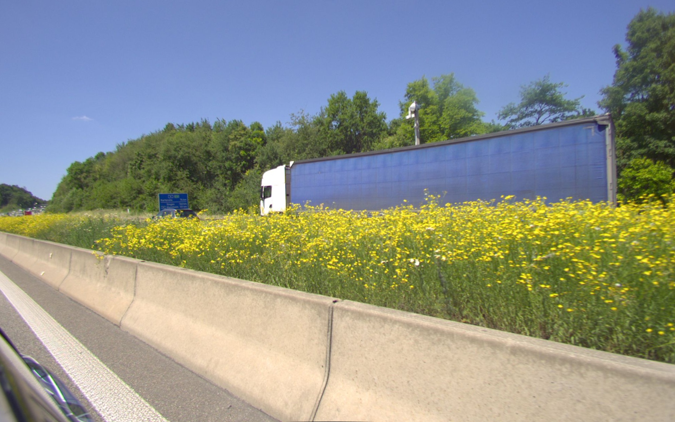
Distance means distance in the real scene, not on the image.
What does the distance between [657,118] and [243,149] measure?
5695cm

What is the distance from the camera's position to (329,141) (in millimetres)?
49663

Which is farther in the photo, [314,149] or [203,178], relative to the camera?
[203,178]

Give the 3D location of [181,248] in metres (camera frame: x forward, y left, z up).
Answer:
(5.28, 2.27, -0.57)

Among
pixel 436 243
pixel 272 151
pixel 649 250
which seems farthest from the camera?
pixel 272 151

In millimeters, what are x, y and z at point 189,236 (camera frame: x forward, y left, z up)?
(5271, 2141, -394)

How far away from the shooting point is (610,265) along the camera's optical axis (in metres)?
1.75

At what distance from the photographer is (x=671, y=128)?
9122 millimetres

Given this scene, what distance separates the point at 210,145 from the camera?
237 ft

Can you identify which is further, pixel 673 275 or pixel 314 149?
pixel 314 149

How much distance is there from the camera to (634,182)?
9.61 m

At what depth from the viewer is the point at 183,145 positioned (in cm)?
6972

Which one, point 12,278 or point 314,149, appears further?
point 314,149

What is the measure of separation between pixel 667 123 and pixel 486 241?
10.4 m

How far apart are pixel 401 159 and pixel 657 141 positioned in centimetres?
774

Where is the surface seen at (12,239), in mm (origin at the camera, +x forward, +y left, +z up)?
(12641, 11536, -1033)

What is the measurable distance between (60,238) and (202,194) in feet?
184

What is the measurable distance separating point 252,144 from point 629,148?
57384 millimetres

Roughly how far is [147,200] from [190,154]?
13.4 meters

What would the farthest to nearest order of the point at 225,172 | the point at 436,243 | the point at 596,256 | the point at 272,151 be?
1. the point at 225,172
2. the point at 272,151
3. the point at 436,243
4. the point at 596,256

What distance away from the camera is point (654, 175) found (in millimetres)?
9325

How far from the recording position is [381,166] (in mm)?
15047

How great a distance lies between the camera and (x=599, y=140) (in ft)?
33.2
